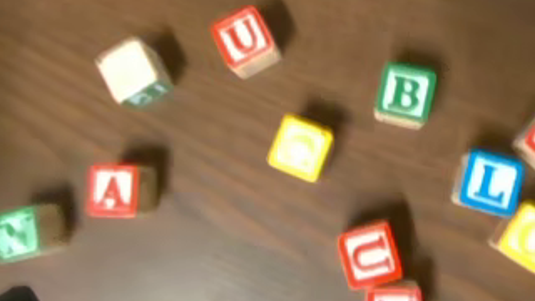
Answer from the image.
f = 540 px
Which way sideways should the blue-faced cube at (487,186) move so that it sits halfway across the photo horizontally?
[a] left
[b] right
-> [a] left
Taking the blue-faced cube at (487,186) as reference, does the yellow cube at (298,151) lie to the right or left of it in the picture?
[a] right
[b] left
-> [b] left
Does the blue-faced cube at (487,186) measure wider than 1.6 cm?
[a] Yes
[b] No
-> [a] Yes
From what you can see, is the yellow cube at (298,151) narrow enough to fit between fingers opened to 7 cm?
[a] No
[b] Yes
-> [b] Yes
